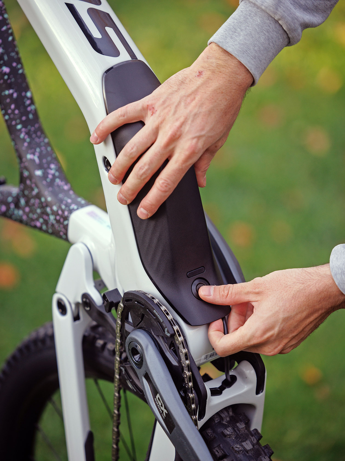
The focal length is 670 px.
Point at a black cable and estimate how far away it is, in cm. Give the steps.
Position in the image: (227, 357)
Endpoints: (224, 317), (229, 383)
Size in the image = √((229 - 224)² + (383 - 317)²) = 66 px
Physical size ≈ 7.2 cm
Depth = focal length · physical size / size in the image = 670 · 7.2 / 66 = 73.1 cm
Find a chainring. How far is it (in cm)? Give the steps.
Position in the image: (163, 339)
Endpoints: (131, 291), (195, 423)
Size in the image = √((195 - 131)² + (423 - 291)²) = 147 px
Physical size ≈ 15.3 cm
Depth = focal length · physical size / size in the image = 670 · 15.3 / 147 = 69.7 cm
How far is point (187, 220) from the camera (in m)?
0.715
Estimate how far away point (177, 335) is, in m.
0.684
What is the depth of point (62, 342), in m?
0.869
